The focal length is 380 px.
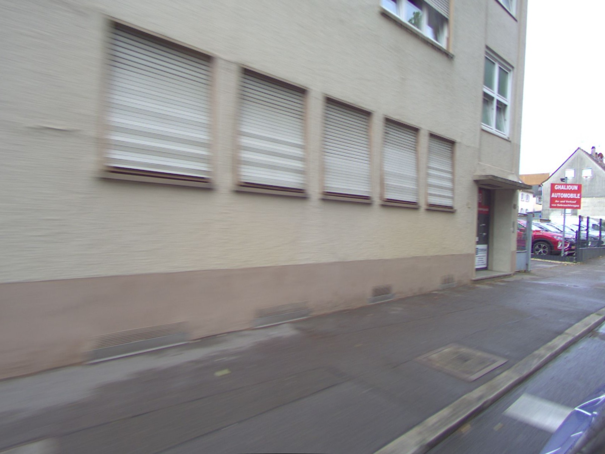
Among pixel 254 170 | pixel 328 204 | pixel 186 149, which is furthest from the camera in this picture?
pixel 328 204

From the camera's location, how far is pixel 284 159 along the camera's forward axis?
194 inches

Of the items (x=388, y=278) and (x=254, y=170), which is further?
(x=388, y=278)

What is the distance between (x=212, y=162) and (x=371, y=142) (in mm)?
2993

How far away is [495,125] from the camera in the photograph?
968 centimetres

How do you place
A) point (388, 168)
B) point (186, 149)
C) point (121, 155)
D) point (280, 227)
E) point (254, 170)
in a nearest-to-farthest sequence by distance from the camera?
point (121, 155)
point (186, 149)
point (254, 170)
point (280, 227)
point (388, 168)

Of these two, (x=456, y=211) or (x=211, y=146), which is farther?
(x=456, y=211)

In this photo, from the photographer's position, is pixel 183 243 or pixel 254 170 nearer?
pixel 183 243

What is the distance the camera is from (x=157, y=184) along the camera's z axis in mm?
3801

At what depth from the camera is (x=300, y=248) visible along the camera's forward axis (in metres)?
5.18

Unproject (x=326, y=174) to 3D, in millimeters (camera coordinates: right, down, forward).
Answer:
(347, -734, 5461)

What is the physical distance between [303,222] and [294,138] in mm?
1097

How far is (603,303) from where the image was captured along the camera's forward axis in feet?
23.6

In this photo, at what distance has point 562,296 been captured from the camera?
297 inches

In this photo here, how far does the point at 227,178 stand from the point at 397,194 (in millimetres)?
3411

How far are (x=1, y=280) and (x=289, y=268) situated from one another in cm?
310

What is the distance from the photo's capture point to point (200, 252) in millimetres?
4165

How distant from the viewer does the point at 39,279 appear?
3.13 m

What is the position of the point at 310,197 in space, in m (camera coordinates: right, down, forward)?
(0.11, -0.40, 5.26)

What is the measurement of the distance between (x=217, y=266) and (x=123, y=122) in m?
1.79

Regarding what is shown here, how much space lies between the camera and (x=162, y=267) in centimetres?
389

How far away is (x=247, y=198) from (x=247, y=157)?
1.57 feet

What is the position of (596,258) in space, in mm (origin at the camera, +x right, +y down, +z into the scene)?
(12191, 1246, 16175)
